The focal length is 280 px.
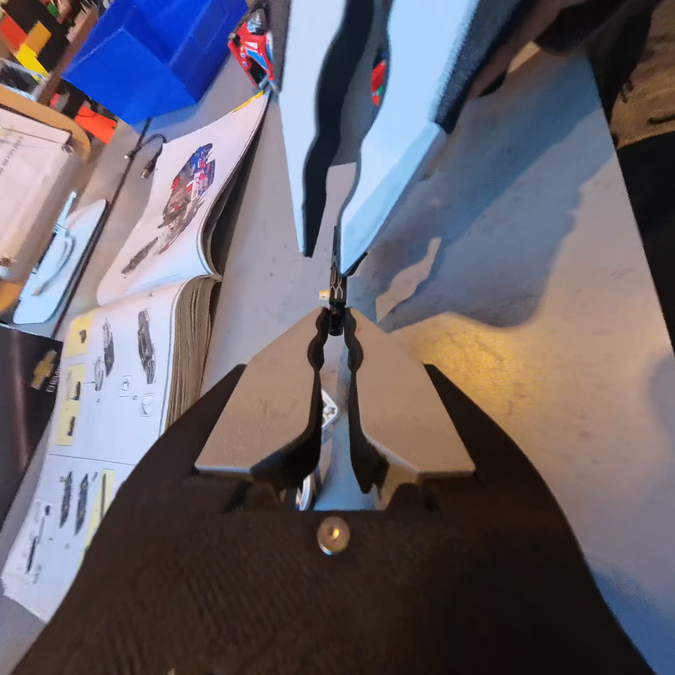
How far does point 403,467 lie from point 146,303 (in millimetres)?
254

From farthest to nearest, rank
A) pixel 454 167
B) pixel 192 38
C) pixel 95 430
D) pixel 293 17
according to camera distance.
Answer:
pixel 192 38 → pixel 95 430 → pixel 454 167 → pixel 293 17

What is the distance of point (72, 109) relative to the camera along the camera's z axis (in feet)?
5.203

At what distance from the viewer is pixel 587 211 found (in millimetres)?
137

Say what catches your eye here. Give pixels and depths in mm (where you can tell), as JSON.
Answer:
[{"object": "grey table", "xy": [511, 365], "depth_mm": 131}, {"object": "red model car", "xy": [254, 55], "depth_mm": 286}, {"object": "blue bin", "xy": [153, 55]}]

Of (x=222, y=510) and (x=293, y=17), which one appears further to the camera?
(x=293, y=17)

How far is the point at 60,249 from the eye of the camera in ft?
1.574

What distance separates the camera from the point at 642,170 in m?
0.213

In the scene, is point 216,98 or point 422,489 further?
point 216,98

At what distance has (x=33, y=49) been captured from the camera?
1.563 metres

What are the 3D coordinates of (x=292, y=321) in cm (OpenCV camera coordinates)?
(-3.2, -1.2, 20.1)

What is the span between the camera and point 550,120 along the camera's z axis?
0.161m

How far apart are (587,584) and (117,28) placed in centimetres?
90.7

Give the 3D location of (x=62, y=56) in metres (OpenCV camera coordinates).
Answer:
(-1.432, -1.465, 1.474)

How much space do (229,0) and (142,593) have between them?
664mm

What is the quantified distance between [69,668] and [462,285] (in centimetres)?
17.1

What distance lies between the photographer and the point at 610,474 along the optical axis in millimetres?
105

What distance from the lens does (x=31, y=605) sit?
219mm
